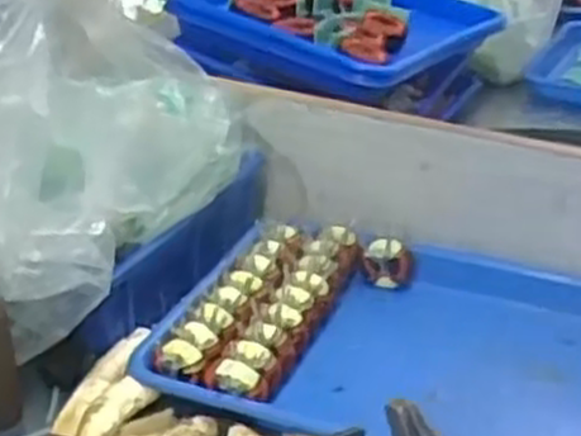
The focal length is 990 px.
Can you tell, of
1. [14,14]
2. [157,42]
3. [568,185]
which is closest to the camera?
[14,14]

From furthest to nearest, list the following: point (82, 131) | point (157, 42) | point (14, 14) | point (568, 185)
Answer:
point (157, 42) > point (568, 185) > point (82, 131) > point (14, 14)

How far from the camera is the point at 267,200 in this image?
91.8cm

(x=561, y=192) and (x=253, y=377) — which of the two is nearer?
(x=253, y=377)

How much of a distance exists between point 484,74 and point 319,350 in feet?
1.941

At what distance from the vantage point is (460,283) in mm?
809

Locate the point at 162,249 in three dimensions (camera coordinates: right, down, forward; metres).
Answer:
(-0.094, 0.023, 0.726)

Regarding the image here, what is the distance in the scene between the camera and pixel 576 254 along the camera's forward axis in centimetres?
79.7

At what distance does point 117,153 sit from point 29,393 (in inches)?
7.09

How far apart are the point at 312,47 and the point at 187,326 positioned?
13.02 inches

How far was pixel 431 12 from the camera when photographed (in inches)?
44.55

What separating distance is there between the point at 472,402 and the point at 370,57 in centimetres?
36.9

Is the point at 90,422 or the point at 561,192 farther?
the point at 561,192

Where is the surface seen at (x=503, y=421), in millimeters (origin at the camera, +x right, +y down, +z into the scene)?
(141, 135, 668)

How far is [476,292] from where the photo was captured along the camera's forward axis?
31.73 inches

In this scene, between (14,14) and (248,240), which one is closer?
(14,14)

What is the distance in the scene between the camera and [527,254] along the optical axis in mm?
821

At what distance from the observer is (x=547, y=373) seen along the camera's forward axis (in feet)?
2.342

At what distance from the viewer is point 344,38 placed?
3.050 ft

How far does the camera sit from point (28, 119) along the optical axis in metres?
0.573

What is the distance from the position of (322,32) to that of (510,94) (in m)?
0.306

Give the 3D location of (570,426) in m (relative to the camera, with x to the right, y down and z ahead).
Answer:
(0.183, 0.137, 0.662)

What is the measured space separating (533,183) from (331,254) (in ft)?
0.541
